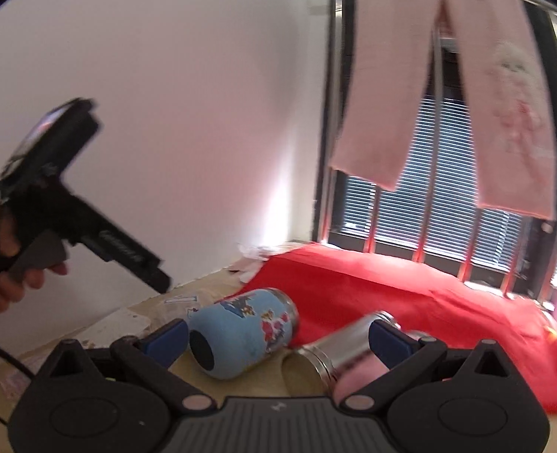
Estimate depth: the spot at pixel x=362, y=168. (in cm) 57.2 cm
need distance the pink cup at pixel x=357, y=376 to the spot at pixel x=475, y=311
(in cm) 32.8 cm
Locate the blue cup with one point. x=242, y=332
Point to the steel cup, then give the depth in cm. x=339, y=350, 24.6 cm
